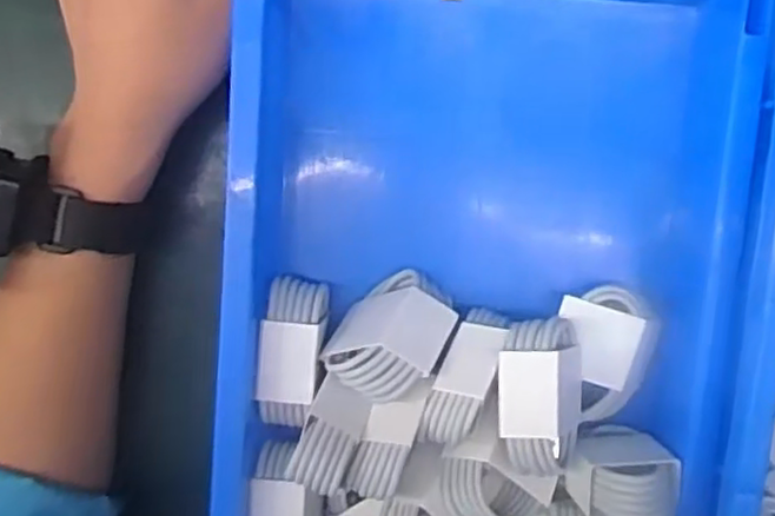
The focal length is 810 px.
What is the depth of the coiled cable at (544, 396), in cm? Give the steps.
Opposite edges: (539, 319), (539, 475)
Physical size ~ 6.7 cm
Size in pixels = 475 - 319 = 156 px
Distance from the camera = focal length * physical size / size in pixels = 810 * 6.7 / 156 = 34.8 cm
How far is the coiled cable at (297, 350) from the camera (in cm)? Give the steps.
Opposite edges: (300, 276), (278, 425)
Physical size ~ 6.6 cm
Size in pixels = sqrt((300 - 278)**2 + (425 - 276)**2) = 151 px
Distance from the camera = focal length * physical size / size in pixels = 810 * 6.6 / 151 = 35.4 cm
